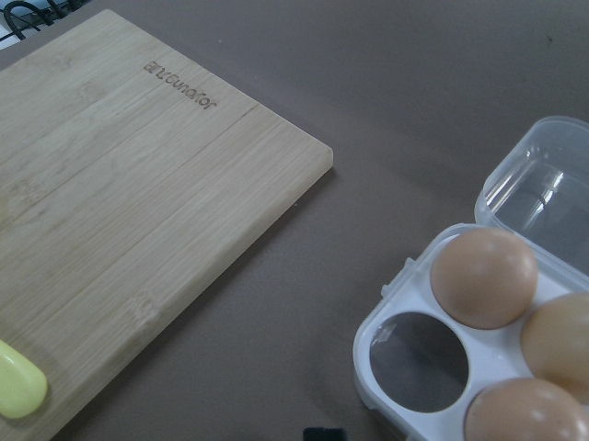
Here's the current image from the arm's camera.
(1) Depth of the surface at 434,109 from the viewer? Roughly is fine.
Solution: ~30 cm.
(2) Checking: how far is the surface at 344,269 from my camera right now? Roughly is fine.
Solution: ~24 cm.
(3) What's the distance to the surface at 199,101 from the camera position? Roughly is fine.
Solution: ~29 cm.
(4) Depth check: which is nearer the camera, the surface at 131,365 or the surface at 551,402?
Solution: The surface at 551,402.
